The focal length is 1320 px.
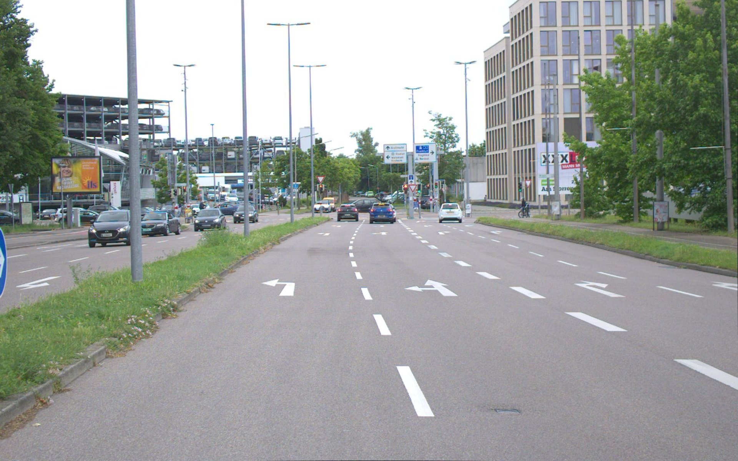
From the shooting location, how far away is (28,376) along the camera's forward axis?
376 inches

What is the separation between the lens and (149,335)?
14.7 meters

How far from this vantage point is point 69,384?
10.5m

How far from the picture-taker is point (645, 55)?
211 ft

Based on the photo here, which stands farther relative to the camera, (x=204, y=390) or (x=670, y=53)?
(x=670, y=53)

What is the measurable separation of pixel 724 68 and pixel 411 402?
144ft

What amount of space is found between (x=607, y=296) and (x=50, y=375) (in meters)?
13.8

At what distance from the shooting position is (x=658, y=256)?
38768 millimetres

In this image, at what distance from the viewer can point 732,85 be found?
52.1 meters

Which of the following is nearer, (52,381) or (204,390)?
(52,381)

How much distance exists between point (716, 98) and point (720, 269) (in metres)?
20.4

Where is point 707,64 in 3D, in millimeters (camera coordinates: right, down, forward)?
(13568, -6371, 52405)

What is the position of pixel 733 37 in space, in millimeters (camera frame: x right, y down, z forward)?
(14549, -7423, 52258)

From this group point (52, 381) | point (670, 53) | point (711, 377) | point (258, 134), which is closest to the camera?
point (52, 381)

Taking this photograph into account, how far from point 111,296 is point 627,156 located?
52344 mm

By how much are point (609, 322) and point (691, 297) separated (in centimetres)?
532

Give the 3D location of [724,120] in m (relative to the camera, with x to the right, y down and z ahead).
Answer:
(14.07, -4.13, 51.80)

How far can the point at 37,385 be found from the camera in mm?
9312

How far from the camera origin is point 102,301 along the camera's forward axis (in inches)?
702

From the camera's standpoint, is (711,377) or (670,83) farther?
(670,83)

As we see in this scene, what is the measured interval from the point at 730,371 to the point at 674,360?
2.96ft

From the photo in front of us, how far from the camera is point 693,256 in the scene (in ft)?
115

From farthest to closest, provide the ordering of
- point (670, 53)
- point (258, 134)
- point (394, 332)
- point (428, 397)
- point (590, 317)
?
point (670, 53)
point (258, 134)
point (590, 317)
point (394, 332)
point (428, 397)
